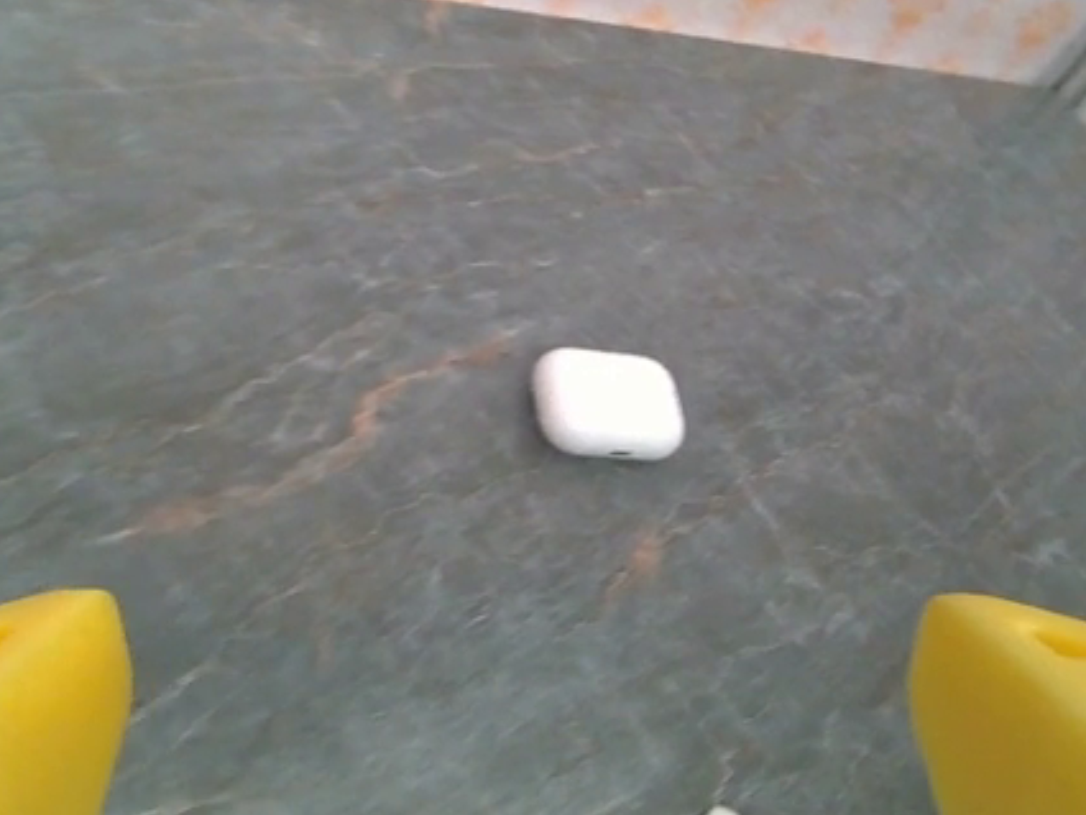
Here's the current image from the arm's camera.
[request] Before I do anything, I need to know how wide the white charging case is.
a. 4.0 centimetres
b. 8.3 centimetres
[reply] a. 4.0 centimetres
